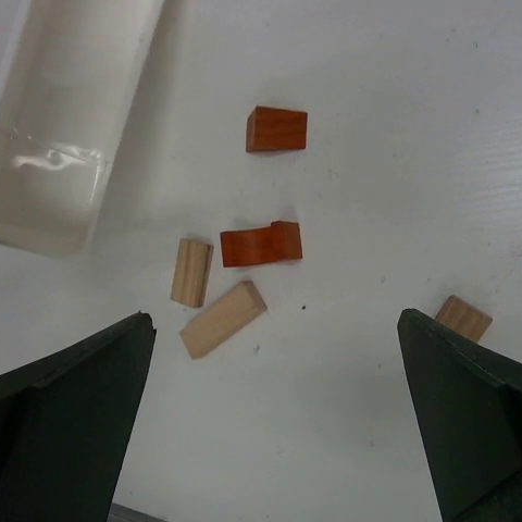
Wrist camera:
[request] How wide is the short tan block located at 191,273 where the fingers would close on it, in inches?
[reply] approx. 1.2 in
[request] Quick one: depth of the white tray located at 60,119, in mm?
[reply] approx. 376 mm
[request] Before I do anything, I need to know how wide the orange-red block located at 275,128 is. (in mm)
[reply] approx. 33 mm
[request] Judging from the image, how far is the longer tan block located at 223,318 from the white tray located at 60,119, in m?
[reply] approx. 0.228 m
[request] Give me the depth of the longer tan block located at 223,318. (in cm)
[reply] approx. 37.6 cm
